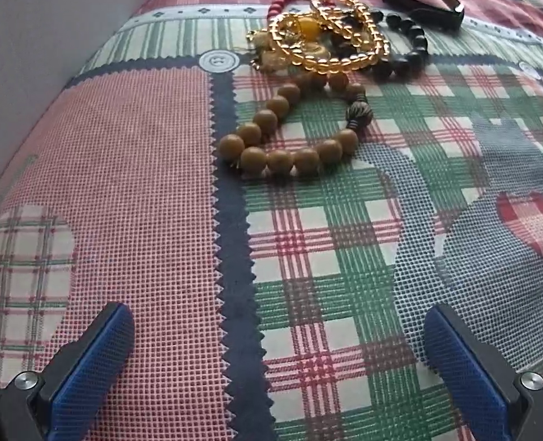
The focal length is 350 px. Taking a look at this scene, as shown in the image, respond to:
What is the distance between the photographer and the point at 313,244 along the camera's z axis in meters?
0.134

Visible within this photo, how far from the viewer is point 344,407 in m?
0.099

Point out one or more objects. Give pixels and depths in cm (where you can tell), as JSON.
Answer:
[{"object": "amber strands", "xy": [325, 30]}, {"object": "quilt", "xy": [336, 285], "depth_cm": 12.4}]

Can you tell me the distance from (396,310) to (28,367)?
0.139 metres

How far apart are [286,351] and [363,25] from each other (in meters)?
0.198

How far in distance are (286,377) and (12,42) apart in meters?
0.192

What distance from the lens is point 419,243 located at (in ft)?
0.440

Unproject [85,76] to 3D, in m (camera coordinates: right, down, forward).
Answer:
(-0.114, -0.087, 0.178)

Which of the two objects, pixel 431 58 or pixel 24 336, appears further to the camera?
pixel 431 58

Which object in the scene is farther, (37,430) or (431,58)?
(431,58)

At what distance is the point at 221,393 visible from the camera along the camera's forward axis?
0.101m

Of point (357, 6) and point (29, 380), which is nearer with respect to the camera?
point (29, 380)

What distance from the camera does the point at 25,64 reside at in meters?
0.136

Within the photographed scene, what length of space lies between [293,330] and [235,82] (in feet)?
0.437

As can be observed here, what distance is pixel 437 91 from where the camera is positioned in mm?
186

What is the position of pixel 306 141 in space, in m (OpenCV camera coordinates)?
(0.016, -0.037, 0.162)

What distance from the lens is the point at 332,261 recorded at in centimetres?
13.0

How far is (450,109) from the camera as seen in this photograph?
0.587 feet
